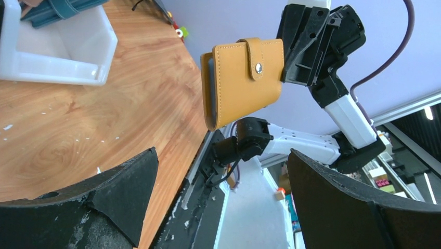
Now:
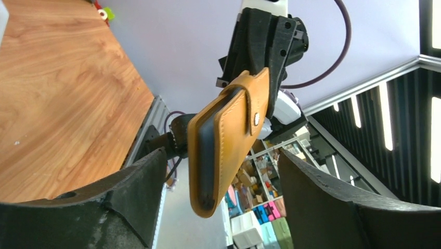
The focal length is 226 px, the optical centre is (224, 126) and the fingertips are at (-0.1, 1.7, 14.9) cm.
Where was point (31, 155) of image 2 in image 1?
[125, 148]
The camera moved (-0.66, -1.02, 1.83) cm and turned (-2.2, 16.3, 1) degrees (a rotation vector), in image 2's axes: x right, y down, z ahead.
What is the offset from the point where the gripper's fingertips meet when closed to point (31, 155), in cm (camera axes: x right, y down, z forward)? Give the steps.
Match in image 1: (125, 148)
Lens distortion: small
With the camera's turn undone = (125, 148) rotated by (2.2, -16.3, -1) degrees = (36, 145)
Disparity in y = 145 - 155 = -10 px
Pixels from centre = 145 - 126 = 19 px
Depth = (focal length * move down - pixels from centre * move ahead) / disparity = (226 * (-1.02) - 19 * 1.83) / (-10) = (-230.52 - 34.77) / (-10) = -265.29 / (-10) = 26.5 cm
Right of the camera ~ -23.1 cm
Down from the camera ~ 3.5 cm
Offset = (right, down, depth) - fingertips = (-23.1, 3.5, 26.5) - (-0.1, 1.7, 14.9) = (-23.0, 1.8, 11.6) cm
Between the fingers? no
